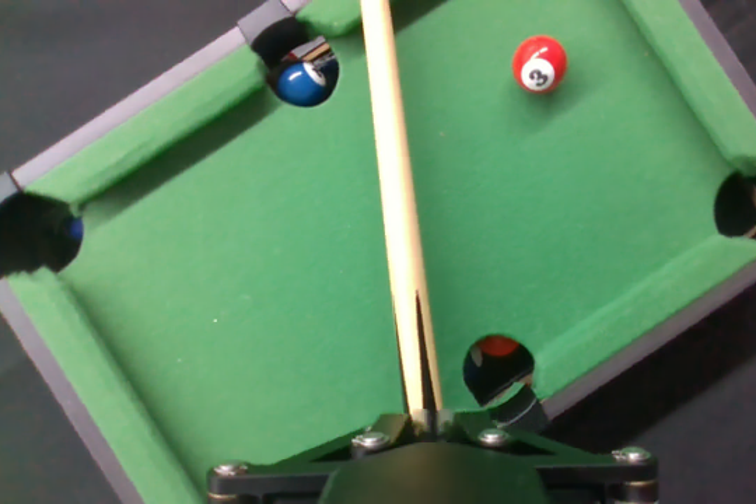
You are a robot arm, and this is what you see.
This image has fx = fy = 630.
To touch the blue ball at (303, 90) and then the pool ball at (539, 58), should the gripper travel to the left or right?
Right

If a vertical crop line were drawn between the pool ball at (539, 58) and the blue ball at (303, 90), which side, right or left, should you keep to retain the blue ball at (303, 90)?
Left

